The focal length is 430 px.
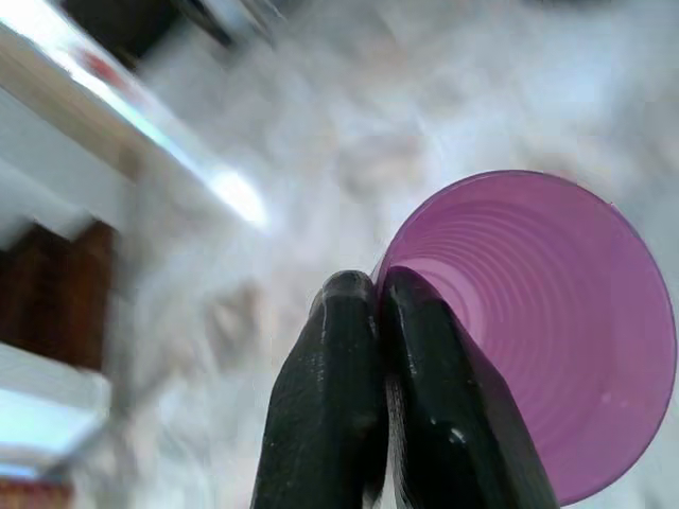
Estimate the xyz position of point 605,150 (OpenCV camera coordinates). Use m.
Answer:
(0.542, -0.220, 0.881)

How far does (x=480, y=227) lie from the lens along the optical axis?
0.461 ft

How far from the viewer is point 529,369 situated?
13.5 centimetres

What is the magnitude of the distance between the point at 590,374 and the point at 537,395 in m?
0.016

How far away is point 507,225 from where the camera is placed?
0.457ft

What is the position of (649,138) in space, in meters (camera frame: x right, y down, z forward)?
(0.611, -0.235, 0.848)

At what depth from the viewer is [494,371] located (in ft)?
0.219

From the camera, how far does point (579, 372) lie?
0.130 meters

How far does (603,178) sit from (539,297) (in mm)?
872

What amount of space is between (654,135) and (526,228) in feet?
3.055

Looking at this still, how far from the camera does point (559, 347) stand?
0.135 meters

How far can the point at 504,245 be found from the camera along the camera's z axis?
0.142 meters

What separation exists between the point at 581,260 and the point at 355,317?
100mm

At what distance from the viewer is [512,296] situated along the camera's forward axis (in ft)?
0.469

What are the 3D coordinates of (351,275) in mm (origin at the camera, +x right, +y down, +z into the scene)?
(2, 4, 89)

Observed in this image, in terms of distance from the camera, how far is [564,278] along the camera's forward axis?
5.44 inches

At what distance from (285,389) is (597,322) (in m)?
0.112
